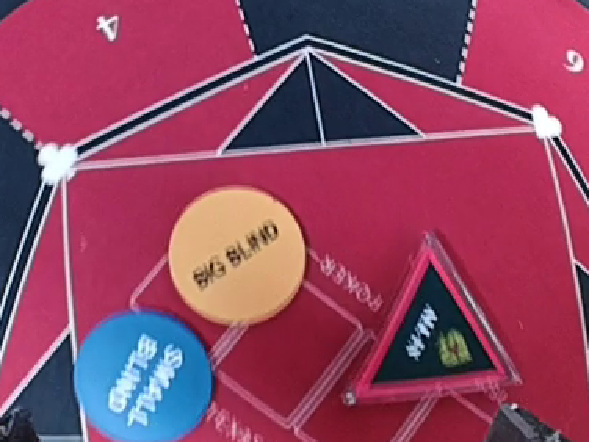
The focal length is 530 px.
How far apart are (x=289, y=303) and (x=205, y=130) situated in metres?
0.07

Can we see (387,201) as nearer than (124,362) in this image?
No

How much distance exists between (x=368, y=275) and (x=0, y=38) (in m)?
0.18

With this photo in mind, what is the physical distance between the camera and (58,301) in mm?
179

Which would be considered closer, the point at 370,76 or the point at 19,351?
the point at 19,351

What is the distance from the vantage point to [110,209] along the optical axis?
0.19 meters

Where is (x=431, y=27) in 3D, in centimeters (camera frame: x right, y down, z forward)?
(6.2, -8.5, 22.2)

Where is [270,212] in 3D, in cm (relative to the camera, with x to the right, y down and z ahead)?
(-0.9, -0.3, 19.3)

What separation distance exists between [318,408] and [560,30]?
0.21 metres

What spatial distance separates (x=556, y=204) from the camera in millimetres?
214

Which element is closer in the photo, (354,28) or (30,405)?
(30,405)

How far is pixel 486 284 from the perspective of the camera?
7.96 inches

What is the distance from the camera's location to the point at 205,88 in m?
0.20

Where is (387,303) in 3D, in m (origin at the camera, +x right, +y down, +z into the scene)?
(0.035, 0.031, 0.196)

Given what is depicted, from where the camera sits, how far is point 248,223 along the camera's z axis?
0.626ft

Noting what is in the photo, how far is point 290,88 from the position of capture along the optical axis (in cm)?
20.7

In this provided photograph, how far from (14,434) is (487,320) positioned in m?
0.17

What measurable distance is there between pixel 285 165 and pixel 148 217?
0.181ft

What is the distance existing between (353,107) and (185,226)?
81 millimetres

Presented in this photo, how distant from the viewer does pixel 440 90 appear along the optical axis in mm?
216

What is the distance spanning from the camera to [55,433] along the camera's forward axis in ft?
0.56
